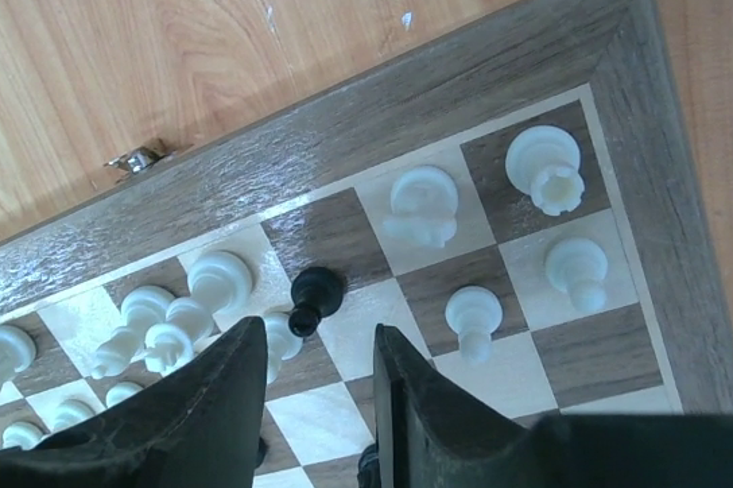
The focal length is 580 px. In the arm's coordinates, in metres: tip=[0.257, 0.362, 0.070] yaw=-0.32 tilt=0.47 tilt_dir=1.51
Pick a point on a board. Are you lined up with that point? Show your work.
Board: at (272, 197)
Where the gripper would land: (328, 298)
Gap right in the picture ≈ -0.017 m
Gap up in the picture ≈ 0.027 m
Picture right, in the arm's axes = (cos(yaw), sin(yaw)) = (cos(-0.32), sin(-0.32)) = (0.949, -0.315)
Picture up, in the arm's axes = (-sin(yaw), cos(yaw)) = (0.315, 0.949)
Move = gap right × picture right + gap up × picture up = -0.017 × (0.949, -0.315) + 0.027 × (0.315, 0.949) = (-0.008, 0.031) m
Target = tip + move = (0.257, 0.362) + (-0.008, 0.031) = (0.249, 0.393) m
Length of the move = √((-0.008)² + 0.031²) = 0.032 m
Lined up (within 0.02 m)? 0.032 ≥ 0.02, so no
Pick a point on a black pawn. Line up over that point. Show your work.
Black pawn: at (315, 289)
Where the gripper would land: (328, 298)
Gap right in the picture ≈ -0.004 m
Gap up in the picture ≈ 0.002 m
Picture right, in the arm's axes = (cos(yaw), sin(yaw)) = (cos(-0.32), sin(-0.32)) = (0.949, -0.315)
Picture up, in the arm's axes = (-sin(yaw), cos(yaw)) = (0.315, 0.949)
Move = gap right × picture right + gap up × picture up = -0.004 × (0.949, -0.315) + 0.002 × (0.315, 0.949) = (-0.003, 0.003) m
Target = tip + move = (0.257, 0.362) + (-0.003, 0.003) = (0.254, 0.365) m
Length of the move = √((-0.003)² + 0.003²) = 0.004 m
Lined up to begin with (within 0.02 m)? 0.004 < 0.02, so yes
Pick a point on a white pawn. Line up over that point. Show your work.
White pawn: at (474, 313)
Where the gripper would land: (328, 298)
Gap right in the picture ≈ 0.042 m
Gap up in the picture ≈ -0.002 m
Picture right, in the arm's axes = (cos(yaw), sin(yaw)) = (cos(-0.32), sin(-0.32)) = (0.949, -0.315)
Picture up, in the arm's axes = (-sin(yaw), cos(yaw)) = (0.315, 0.949)
Move = gap right × picture right + gap up × picture up = 0.042 × (0.949, -0.315) + (-0.002) × (0.315, 0.949) = (0.039, -0.015) m
Target = tip + move = (0.257, 0.362) + (0.039, -0.015) = (0.296, 0.347) m
Length of the move = √(0.039² + (-0.015)²) = 0.042 m
Lined up to begin with (within 0.02 m)? 0.042 ≥ 0.02, so no
